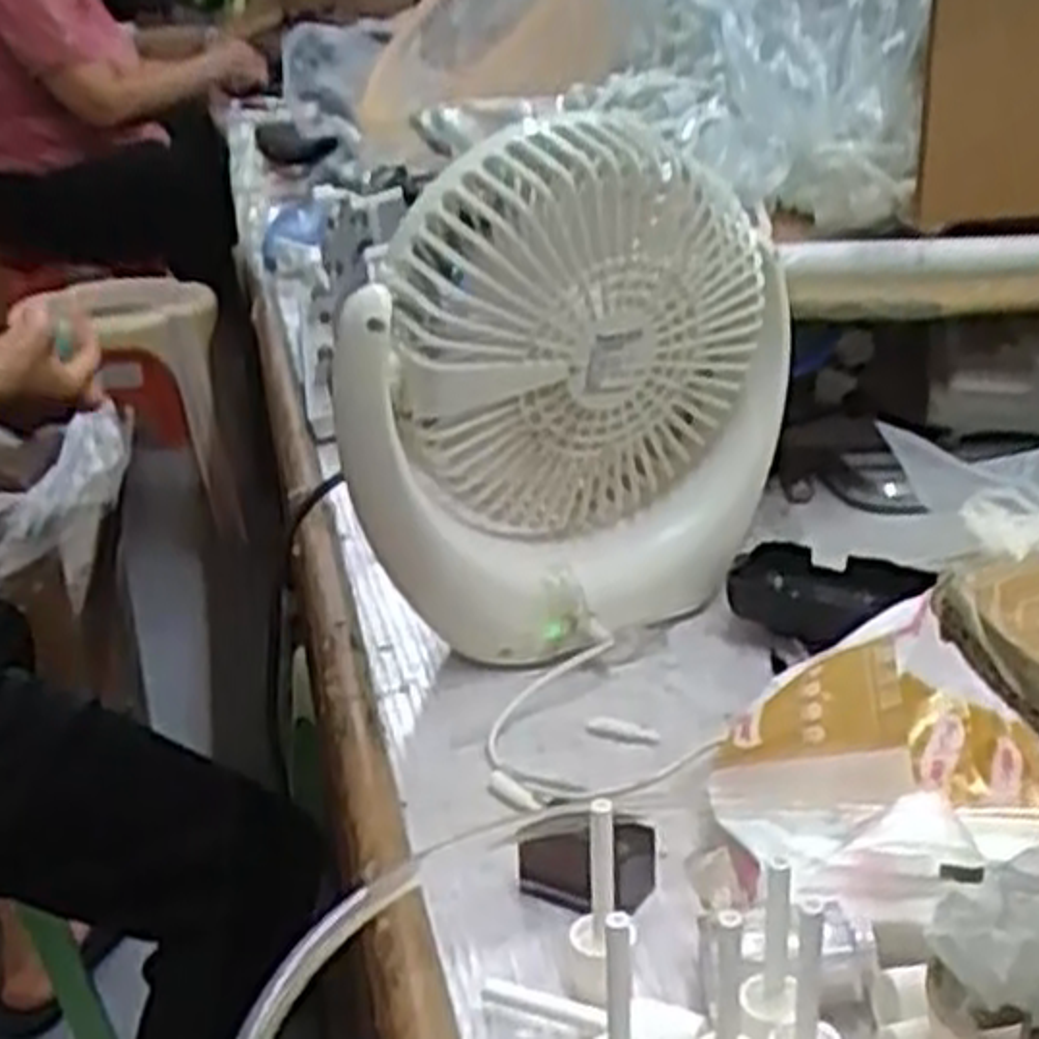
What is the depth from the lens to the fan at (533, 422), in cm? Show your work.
Edges: (554, 113), (554, 659)
True size across the view ~ 22.4 cm
Size in pixels = 659 - 113 = 546 px
Focal length ~ 1410 px
Depth = focal length * true size / size in pixels = 1410 * 22.4 / 546 = 57.8 cm
